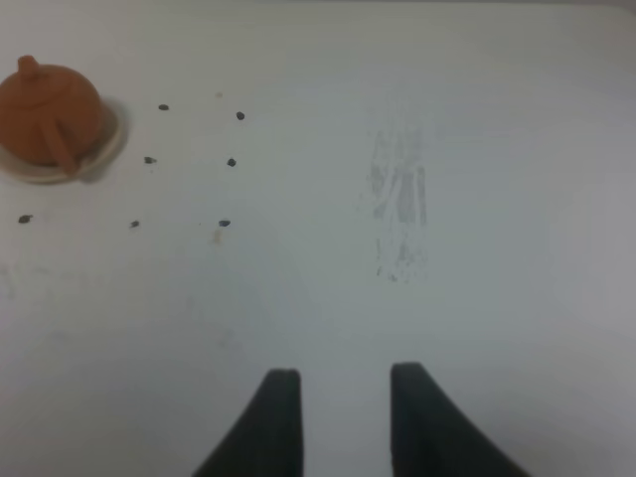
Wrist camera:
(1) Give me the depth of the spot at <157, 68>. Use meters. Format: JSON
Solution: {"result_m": 0.602}
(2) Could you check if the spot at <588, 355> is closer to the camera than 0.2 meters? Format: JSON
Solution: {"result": false}
